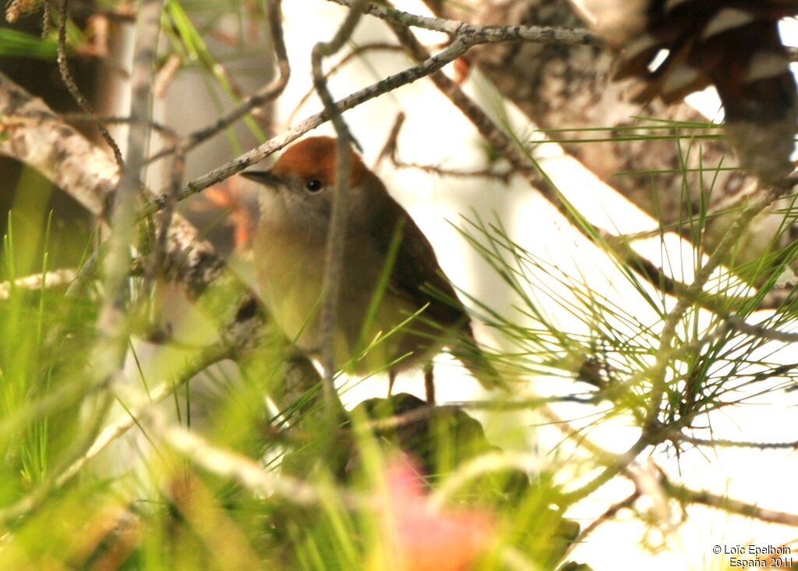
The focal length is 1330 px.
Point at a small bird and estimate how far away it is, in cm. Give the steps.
Location: (361, 273)
Edge pixels: (265, 172), (490, 385)
Size in pixels = sqrt((490 - 265)**2 + (385 - 172)**2) = 310 px
Real size ~ 9.8 cm
Depth = focal length * real size / size in pixels = 1330 * 9.8 / 310 = 42.0 cm
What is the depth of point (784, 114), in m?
0.241
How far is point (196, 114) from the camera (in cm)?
53.1
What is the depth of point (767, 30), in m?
0.243
